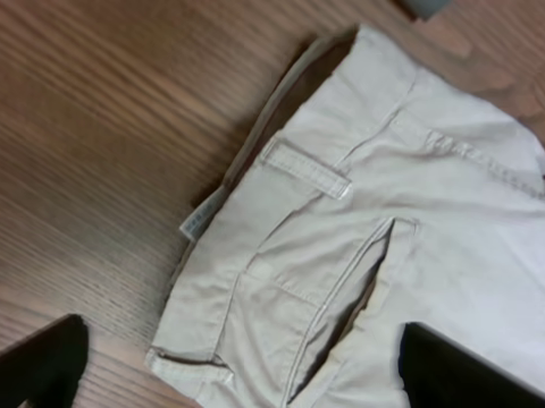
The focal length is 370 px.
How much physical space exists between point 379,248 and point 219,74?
14.2 centimetres

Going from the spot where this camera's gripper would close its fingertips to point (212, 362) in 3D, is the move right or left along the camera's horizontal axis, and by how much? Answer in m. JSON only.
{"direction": "left", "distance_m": 0.029}

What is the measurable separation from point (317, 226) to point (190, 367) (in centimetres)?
11.5

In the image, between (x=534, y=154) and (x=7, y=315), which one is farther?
(x=534, y=154)

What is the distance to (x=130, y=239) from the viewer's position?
22.7cm

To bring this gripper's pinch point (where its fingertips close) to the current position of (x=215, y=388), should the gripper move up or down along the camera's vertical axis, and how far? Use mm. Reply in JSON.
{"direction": "down", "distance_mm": 80}

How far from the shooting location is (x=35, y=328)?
23.1 cm

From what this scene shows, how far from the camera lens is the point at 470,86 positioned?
239 mm

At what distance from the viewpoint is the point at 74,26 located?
0.193 metres

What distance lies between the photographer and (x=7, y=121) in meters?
0.199

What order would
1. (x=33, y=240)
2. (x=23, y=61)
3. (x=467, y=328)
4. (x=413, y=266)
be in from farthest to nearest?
(x=467, y=328)
(x=413, y=266)
(x=33, y=240)
(x=23, y=61)

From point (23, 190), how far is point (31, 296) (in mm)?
70

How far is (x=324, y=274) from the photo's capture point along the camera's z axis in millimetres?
228

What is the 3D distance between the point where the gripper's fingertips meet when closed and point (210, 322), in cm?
13.2

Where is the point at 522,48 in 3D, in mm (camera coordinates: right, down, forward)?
(154, -97, 238)

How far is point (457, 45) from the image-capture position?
23.1cm

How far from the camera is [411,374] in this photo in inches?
3.53

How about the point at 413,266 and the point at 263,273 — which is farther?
the point at 413,266

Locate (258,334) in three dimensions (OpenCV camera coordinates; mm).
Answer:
(-9, 80, 226)

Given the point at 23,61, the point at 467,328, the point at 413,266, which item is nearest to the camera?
the point at 23,61

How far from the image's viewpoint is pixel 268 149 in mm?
201

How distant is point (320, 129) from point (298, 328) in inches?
4.79

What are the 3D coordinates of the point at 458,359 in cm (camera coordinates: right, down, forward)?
(3.6, 3.0, 7.4)

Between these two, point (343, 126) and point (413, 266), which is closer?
point (343, 126)

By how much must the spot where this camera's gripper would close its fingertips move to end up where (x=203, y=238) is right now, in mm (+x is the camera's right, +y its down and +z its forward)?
(-33, -14, 118)

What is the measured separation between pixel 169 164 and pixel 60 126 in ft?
0.216

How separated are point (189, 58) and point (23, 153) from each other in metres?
0.112
